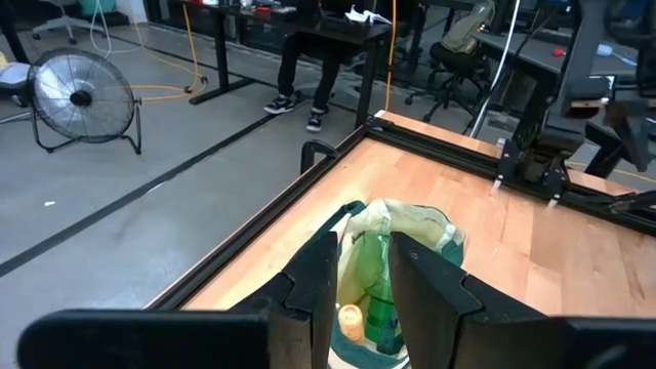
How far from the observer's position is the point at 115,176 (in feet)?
6.470

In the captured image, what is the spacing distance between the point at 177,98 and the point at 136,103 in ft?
2.792

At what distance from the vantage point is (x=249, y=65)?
3.800 m

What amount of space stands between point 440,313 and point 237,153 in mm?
2347

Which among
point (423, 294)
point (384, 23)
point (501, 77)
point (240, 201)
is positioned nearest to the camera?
point (423, 294)

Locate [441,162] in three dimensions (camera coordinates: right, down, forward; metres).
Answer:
(0.251, -0.058, 0.756)

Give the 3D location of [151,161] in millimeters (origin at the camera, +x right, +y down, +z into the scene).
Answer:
(-1162, -170, 2131)

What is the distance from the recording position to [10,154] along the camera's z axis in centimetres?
205.3

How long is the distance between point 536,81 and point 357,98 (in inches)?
91.05

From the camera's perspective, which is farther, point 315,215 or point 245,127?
point 245,127

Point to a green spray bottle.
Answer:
(380,306)

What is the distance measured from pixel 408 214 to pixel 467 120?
2998 mm

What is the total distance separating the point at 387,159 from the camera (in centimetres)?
74.5

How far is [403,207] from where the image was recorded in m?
0.377

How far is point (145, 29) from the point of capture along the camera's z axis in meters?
4.555

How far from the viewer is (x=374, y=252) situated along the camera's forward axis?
0.349 metres

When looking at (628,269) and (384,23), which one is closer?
(628,269)

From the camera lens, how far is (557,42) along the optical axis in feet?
3.905
